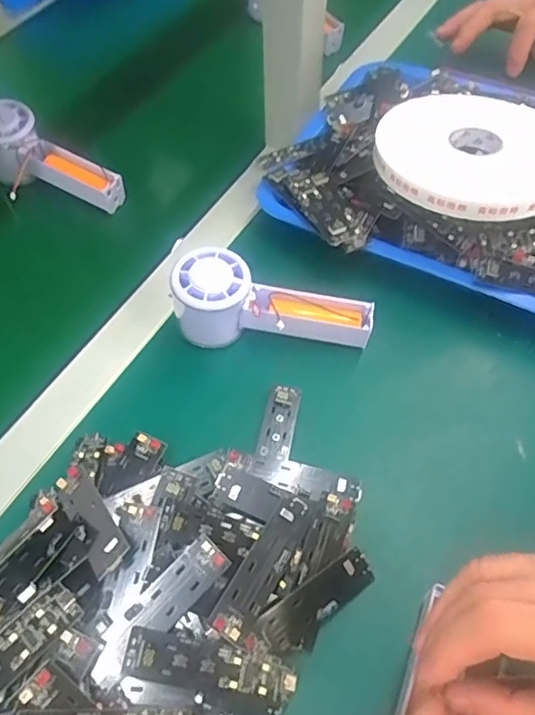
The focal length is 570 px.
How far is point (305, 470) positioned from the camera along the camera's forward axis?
384mm

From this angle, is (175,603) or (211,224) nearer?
(175,603)

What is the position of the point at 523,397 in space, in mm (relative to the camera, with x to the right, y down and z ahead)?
(189, 30, 420)

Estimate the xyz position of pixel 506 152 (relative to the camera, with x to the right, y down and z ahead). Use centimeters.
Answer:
(18.6, -15.9, 44.3)

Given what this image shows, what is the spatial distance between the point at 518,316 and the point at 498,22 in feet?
1.25

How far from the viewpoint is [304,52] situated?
498 millimetres

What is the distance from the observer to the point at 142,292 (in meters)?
0.51

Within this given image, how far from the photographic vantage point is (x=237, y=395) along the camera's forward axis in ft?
1.49

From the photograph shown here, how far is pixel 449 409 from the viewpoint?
0.42m

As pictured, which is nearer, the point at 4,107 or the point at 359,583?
the point at 359,583

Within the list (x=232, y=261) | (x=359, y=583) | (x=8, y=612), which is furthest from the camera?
(x=232, y=261)

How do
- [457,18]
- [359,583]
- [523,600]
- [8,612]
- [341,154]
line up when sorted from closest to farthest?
[523,600] → [8,612] → [359,583] → [341,154] → [457,18]

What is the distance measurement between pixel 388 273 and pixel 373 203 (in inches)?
2.55

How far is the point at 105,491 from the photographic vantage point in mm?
361

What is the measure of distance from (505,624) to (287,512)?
5.89 inches

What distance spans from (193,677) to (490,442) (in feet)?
0.82

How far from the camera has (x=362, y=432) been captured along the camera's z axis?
0.43m

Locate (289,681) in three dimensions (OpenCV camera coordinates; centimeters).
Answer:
(1.2, 17.6, 31.1)

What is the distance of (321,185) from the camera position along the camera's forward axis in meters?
0.49

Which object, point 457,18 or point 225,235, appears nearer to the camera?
point 225,235

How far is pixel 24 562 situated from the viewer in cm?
33.5

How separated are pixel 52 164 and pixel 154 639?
1.393 ft

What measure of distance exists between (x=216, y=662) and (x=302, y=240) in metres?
0.32
